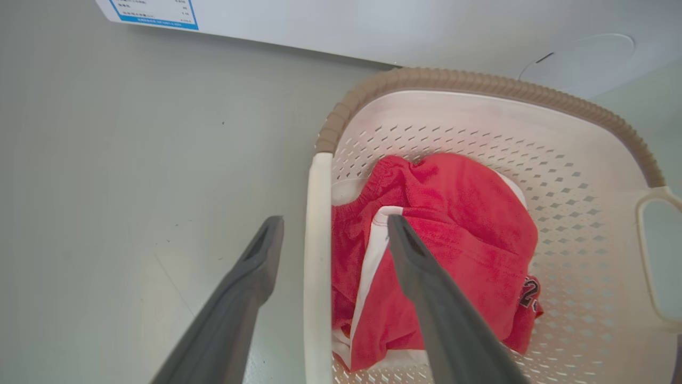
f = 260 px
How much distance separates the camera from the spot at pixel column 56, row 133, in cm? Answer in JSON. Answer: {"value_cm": 22.4}
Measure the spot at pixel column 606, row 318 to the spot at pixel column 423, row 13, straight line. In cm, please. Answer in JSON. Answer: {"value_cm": 30.4}
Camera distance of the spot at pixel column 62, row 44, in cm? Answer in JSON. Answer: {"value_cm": 24.0}
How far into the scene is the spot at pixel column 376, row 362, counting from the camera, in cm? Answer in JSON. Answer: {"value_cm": 19.8}
